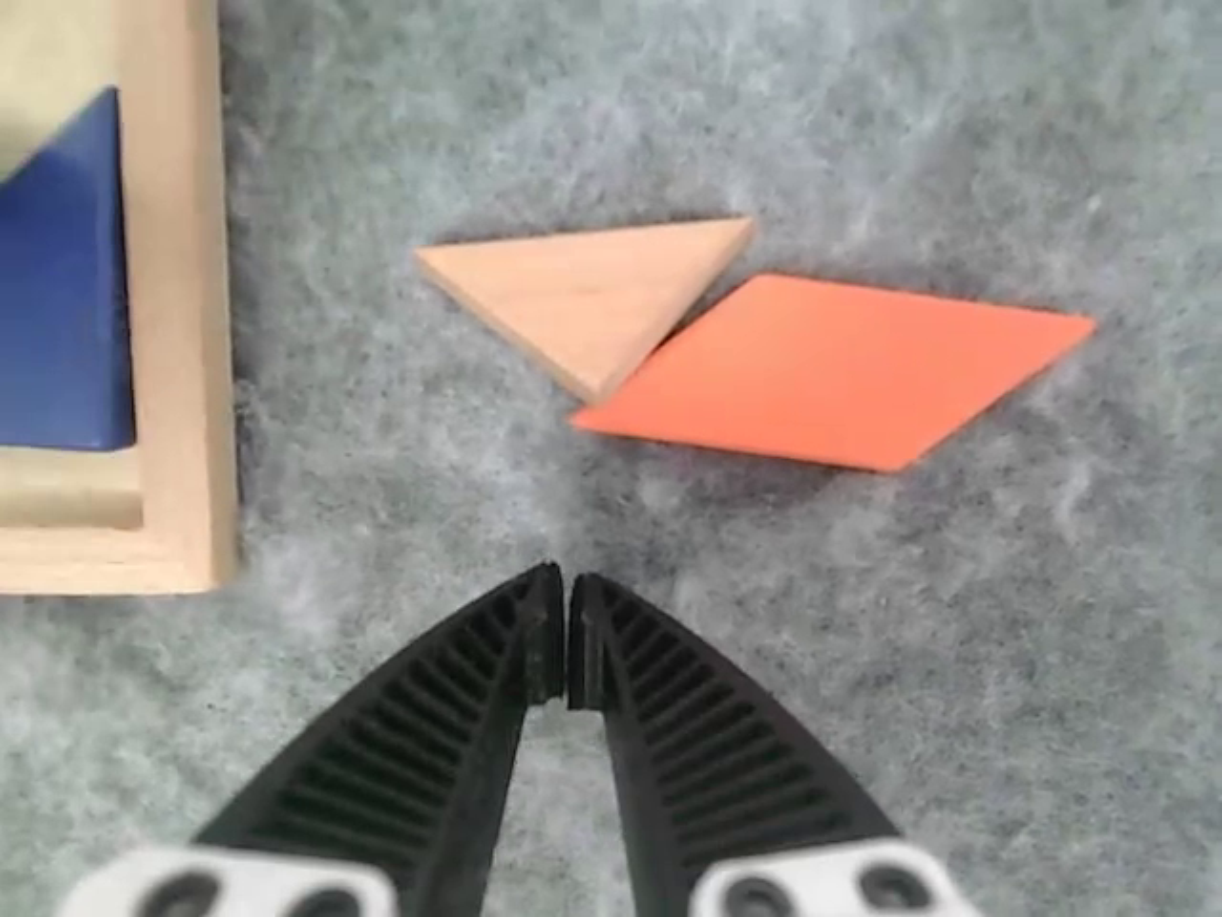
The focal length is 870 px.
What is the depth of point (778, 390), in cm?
12.5
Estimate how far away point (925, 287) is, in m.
0.13
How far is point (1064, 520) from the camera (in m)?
0.13
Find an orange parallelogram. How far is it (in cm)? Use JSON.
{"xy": [831, 369], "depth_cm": 12.5}
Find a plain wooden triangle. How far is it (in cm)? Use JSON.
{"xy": [583, 295], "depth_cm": 12.0}
